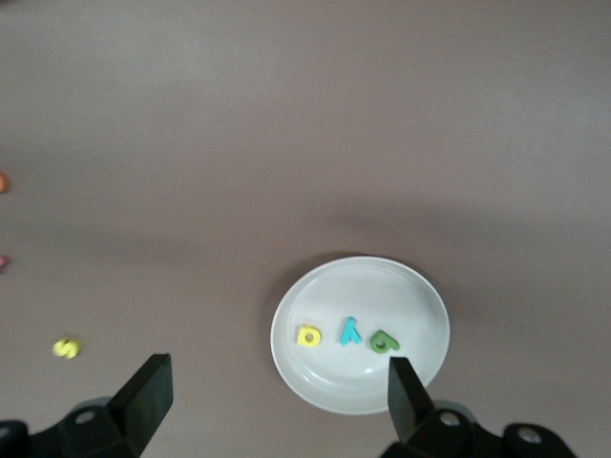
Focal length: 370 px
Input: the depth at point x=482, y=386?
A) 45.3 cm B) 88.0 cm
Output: A
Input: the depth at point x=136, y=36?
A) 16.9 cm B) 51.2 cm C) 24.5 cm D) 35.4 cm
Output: D
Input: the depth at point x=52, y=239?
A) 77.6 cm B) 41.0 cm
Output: B
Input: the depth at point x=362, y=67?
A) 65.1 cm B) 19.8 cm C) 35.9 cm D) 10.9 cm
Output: C
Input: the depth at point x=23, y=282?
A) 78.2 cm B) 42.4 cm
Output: B
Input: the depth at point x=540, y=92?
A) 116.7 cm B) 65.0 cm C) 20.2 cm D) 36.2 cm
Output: D
